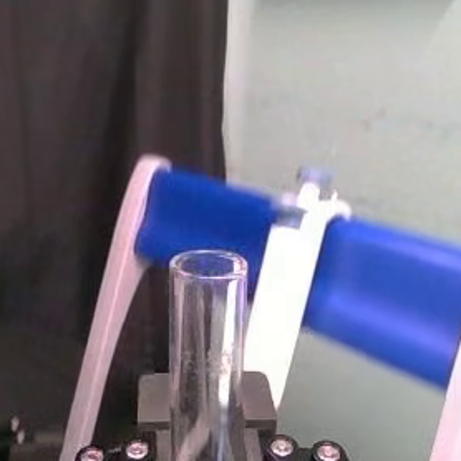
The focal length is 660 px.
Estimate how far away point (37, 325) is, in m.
0.798
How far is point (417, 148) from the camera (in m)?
0.737
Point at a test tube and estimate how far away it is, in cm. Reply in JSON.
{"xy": [208, 357], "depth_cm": 13.9}
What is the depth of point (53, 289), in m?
0.848
